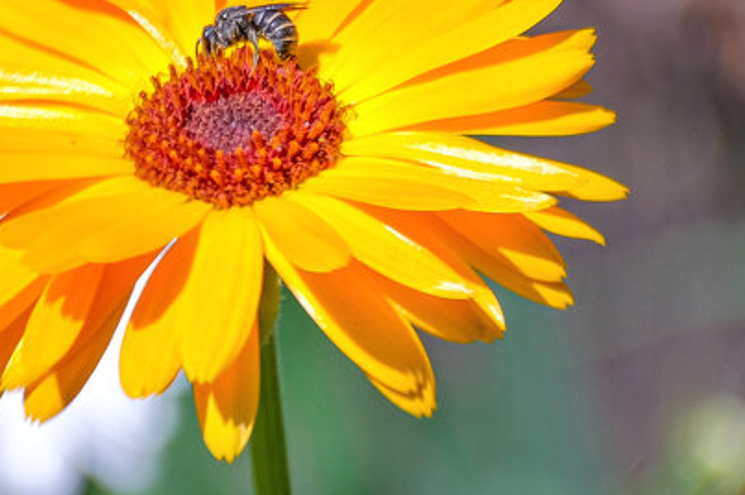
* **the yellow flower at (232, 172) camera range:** 121 mm.
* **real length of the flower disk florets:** 19 mm.
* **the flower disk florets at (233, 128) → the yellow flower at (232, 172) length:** 6 mm.
